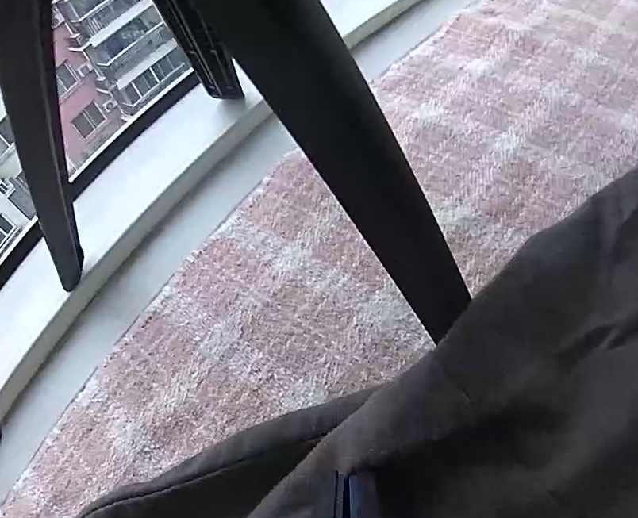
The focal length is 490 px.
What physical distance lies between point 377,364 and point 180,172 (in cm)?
17.4

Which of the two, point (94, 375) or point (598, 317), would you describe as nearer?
point (598, 317)

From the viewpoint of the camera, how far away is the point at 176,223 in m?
0.289

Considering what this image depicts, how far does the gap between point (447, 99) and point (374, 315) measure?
16.2cm

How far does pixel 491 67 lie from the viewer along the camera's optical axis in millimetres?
309

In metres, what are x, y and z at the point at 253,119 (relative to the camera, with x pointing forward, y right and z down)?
(0.309, -0.043, -0.092)

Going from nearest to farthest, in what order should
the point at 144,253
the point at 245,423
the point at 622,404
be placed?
the point at 622,404
the point at 245,423
the point at 144,253

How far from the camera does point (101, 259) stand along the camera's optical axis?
27.5cm

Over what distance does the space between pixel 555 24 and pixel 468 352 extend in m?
0.318

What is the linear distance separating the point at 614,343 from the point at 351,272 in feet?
0.409

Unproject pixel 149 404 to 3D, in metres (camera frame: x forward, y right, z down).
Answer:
(0.222, -0.084, 0.068)

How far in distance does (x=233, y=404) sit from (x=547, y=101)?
0.852 feet

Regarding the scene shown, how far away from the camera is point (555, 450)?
140 millimetres

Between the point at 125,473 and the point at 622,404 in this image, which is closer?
the point at 622,404

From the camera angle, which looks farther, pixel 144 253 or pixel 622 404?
pixel 144 253

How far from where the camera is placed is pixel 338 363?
210 millimetres

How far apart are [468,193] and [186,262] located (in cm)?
15.8

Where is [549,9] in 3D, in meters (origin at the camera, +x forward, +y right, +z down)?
(0.343, 0.186, -0.221)

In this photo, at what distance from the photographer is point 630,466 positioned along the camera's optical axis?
132 mm

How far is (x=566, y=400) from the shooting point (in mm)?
149

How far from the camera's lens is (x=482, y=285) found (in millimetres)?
215

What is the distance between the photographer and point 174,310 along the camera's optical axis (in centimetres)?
25.0

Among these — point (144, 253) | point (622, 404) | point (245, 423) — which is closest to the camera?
point (622, 404)
